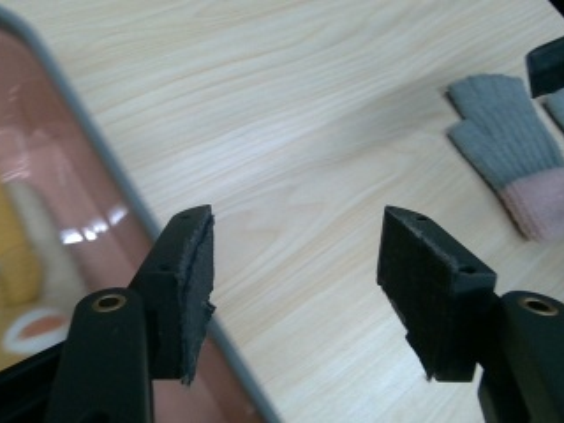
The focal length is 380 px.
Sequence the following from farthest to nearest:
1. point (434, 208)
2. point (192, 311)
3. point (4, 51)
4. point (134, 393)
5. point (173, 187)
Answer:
point (434, 208)
point (173, 187)
point (4, 51)
point (192, 311)
point (134, 393)

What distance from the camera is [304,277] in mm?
254

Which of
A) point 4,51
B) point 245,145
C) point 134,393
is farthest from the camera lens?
point 245,145

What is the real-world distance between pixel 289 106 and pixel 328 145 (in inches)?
1.69

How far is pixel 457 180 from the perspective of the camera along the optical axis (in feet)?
1.056

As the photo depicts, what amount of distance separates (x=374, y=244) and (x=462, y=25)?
27.1 cm

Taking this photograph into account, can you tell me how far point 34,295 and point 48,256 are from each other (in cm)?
2.3

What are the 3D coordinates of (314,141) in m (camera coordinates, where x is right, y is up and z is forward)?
(0.025, 0.053, 0.294)

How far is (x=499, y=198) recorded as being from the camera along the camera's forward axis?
0.329 m

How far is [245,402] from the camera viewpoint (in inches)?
5.86

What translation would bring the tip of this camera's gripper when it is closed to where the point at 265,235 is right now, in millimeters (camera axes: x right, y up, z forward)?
(-16, -8, 142)

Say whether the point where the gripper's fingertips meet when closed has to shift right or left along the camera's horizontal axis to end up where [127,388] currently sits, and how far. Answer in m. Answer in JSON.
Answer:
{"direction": "left", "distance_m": 0.026}

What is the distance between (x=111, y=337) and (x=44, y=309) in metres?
0.125

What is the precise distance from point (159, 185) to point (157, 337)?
185 millimetres

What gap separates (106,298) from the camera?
0.071 m

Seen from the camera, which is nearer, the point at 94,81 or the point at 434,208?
the point at 94,81

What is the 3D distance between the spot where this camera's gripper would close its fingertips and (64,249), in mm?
147

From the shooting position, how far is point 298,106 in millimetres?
301

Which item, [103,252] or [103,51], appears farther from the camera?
[103,51]

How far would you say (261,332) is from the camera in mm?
234

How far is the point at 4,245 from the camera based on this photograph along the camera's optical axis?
18.2 cm

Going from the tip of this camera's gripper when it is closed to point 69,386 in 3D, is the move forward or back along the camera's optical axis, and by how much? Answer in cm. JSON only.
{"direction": "back", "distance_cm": 6.3}

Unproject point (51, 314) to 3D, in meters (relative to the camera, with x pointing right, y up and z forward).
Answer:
(-0.099, -0.044, 0.158)

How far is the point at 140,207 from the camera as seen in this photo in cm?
14.7

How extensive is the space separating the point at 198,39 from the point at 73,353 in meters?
0.287

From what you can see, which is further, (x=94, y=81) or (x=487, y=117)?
(x=487, y=117)

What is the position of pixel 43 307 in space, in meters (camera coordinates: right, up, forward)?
(-0.105, -0.042, 0.162)
